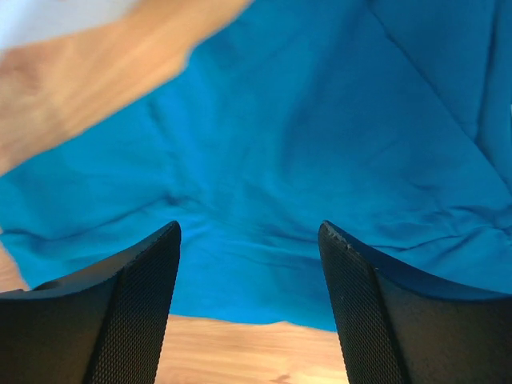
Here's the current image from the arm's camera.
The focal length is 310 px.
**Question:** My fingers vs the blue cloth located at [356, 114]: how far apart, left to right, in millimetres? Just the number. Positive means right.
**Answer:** 56

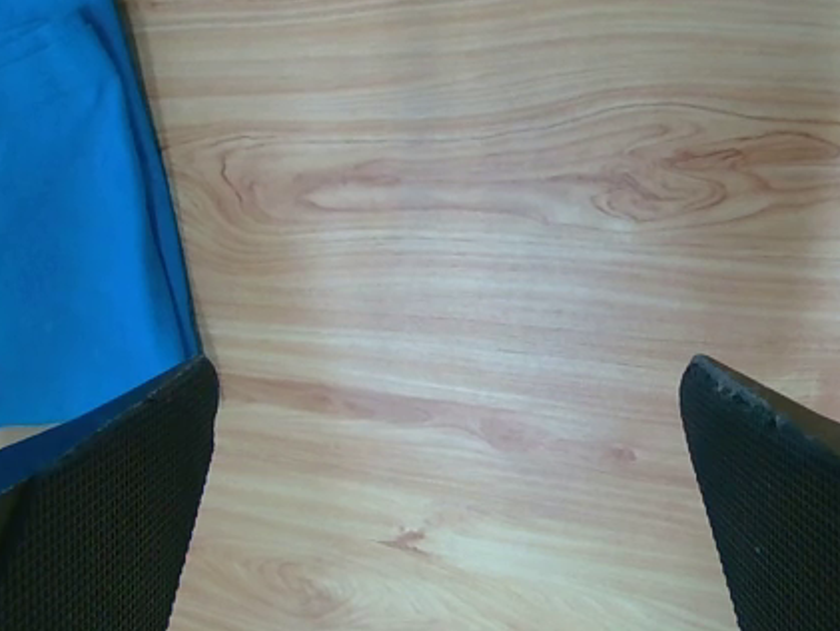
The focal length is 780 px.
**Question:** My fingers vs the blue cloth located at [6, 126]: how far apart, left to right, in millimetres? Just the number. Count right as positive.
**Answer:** -213

